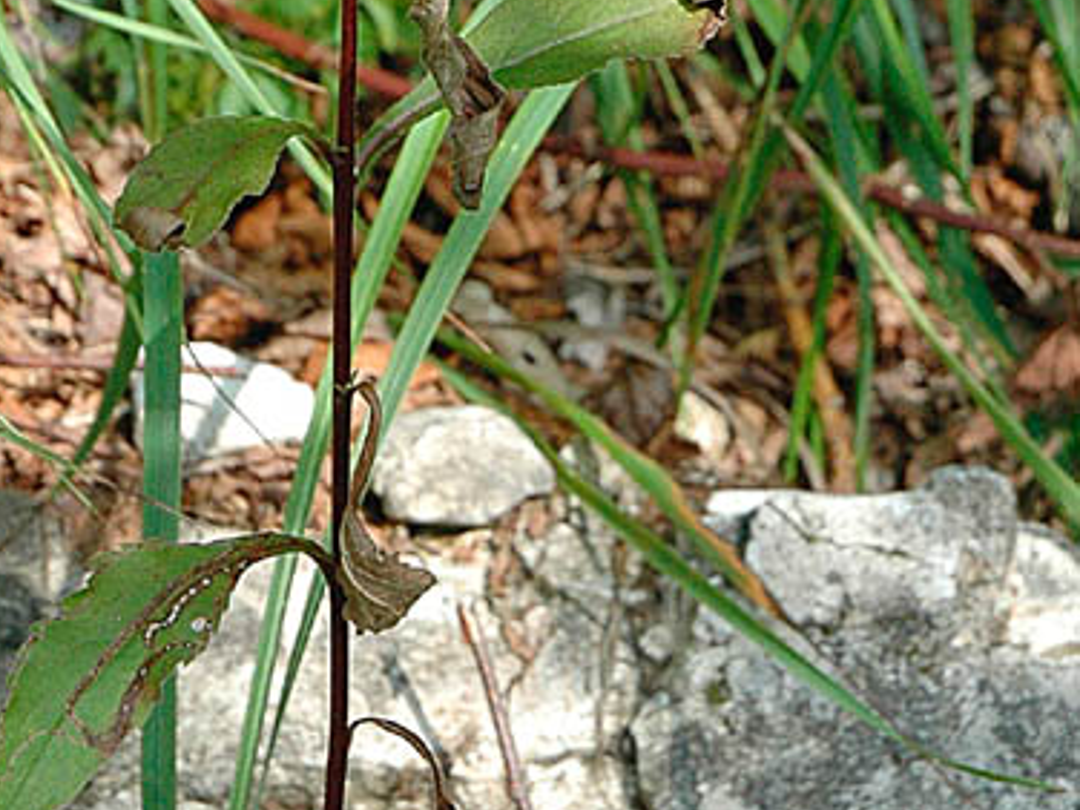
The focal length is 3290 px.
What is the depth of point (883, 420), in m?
0.861
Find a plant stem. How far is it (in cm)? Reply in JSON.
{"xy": [340, 613], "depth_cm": 53.2}
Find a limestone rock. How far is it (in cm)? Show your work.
Location: (458, 469)
Endpoints: (371, 475), (547, 466)
Span in the image = sqrt((547 - 371)^2 + (475 - 466)^2) = 176 px
True span ≈ 3.9 cm
Distance = focal length * true span / span in the image = 3290 * 3.9 / 176 = 72.9 cm
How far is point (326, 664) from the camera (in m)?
0.710
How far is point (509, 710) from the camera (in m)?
0.714
